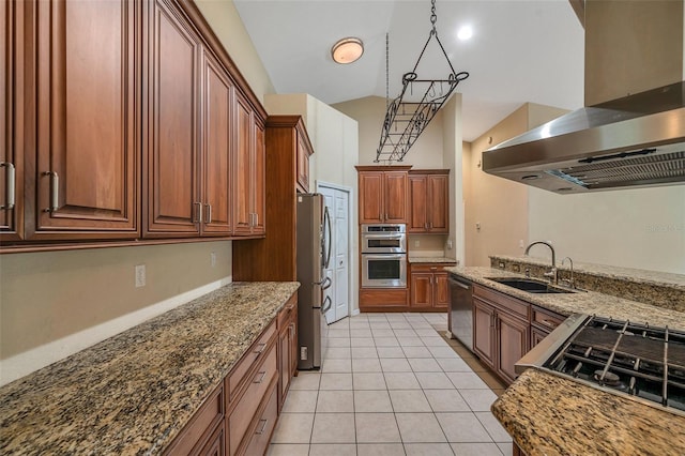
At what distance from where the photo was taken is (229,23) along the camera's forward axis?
2508mm

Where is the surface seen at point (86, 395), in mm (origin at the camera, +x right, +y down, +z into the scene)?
(-780, 510, 837)

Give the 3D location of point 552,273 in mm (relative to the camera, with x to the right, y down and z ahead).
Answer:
(1960, 424, 2562)

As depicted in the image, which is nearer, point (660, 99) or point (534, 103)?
point (660, 99)

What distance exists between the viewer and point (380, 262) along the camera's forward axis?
15.8ft

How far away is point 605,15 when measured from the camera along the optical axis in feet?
5.32

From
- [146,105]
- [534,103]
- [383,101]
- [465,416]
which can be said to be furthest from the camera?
[383,101]

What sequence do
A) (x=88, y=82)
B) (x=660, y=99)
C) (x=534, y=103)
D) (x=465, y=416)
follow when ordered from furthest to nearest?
(x=534, y=103)
(x=465, y=416)
(x=660, y=99)
(x=88, y=82)

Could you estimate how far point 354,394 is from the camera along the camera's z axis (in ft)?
7.81

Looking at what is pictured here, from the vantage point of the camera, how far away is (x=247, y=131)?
218 cm

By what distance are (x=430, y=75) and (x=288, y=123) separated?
317 centimetres

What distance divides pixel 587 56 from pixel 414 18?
2354mm

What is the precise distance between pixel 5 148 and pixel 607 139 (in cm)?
206

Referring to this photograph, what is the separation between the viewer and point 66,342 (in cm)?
107

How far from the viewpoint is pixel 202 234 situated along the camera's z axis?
1494 millimetres

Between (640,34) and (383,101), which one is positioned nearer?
(640,34)

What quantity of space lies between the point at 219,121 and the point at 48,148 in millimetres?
1095

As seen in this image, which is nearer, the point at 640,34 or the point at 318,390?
the point at 640,34

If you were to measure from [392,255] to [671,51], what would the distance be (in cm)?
379

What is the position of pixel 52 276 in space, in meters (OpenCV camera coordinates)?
(-1.06, 0.18, 1.01)

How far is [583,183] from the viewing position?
6.68 ft

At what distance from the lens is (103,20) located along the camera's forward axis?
872mm

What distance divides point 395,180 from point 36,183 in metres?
4.59
